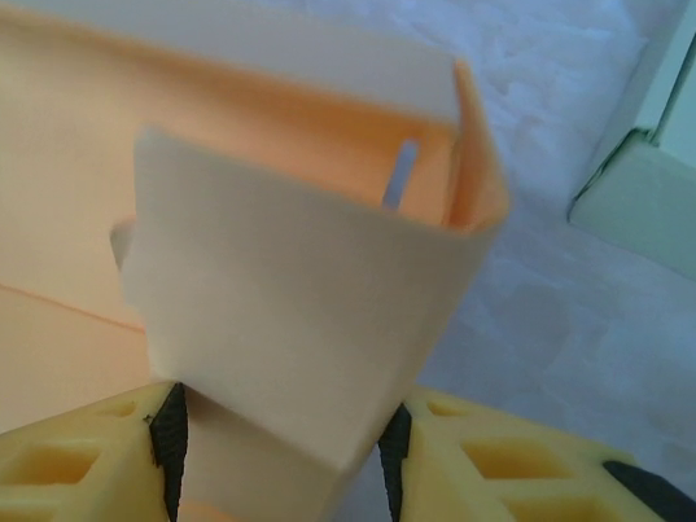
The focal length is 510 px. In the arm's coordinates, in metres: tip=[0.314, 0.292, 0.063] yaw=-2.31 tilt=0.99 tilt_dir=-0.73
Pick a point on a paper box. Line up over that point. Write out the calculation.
Paper box: pixel (634, 201)
Going straight down, the gripper lands at: (284, 409)
Offset right in the picture ≈ 0.107 m
Offset up in the picture ≈ 0.065 m
Picture right, in the arm's axes = (cos(yaw), sin(yaw)) = (cos(-2.31), sin(-2.31)) = (-0.674, -0.739)
Picture up, in the arm's axes = (-sin(yaw), cos(yaw)) = (0.739, -0.674)
Move = offset right × picture right + offset up × picture up = 0.107 × (-0.674, -0.739) + 0.065 × (0.739, -0.674) = (-0.024, -0.123) m
Target = tip + move = (0.314, 0.292) + (-0.024, -0.123) = (0.290, 0.169) m
Length of the move = √((-0.024)² + (-0.123)²) = 0.125 m
Lined up to begin with (within 0.02 m)? 0.125 ≥ 0.02, so no
